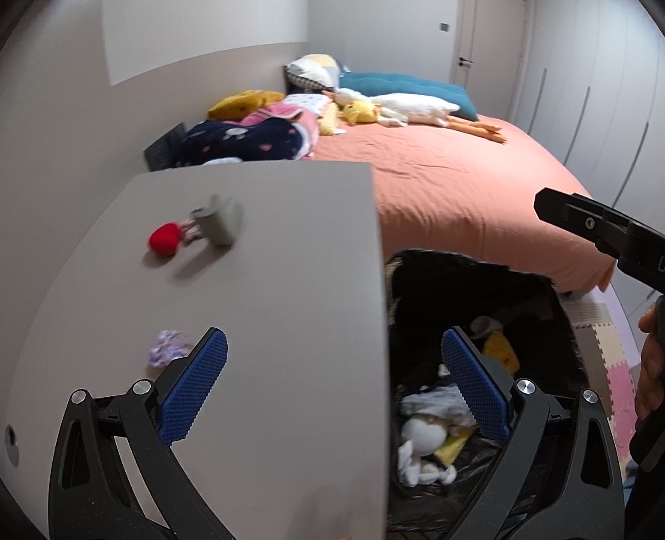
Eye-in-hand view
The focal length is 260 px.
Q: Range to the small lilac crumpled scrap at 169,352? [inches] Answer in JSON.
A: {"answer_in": 7.1}
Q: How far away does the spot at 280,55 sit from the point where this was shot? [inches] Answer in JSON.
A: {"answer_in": 47.9}
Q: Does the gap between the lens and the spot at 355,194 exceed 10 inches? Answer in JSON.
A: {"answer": true}
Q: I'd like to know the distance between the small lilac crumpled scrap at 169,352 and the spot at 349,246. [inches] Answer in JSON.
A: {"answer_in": 8.1}
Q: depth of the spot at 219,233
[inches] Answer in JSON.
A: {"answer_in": 10.3}
